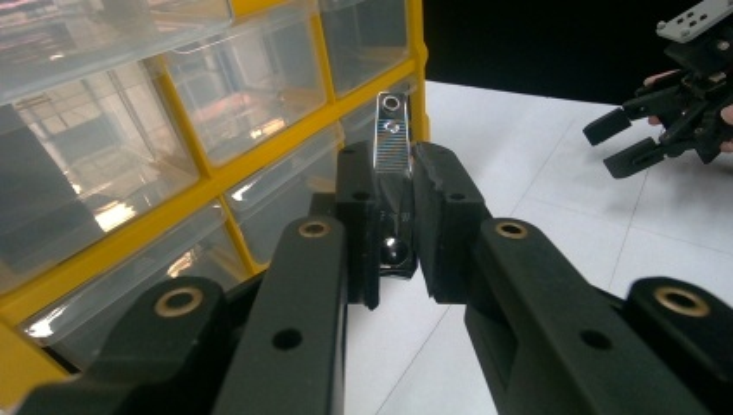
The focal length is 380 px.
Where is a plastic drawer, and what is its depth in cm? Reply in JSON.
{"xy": [95, 159], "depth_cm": 18.8}
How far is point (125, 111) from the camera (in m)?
0.191
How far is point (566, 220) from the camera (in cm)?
34.6
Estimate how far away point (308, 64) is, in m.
0.280
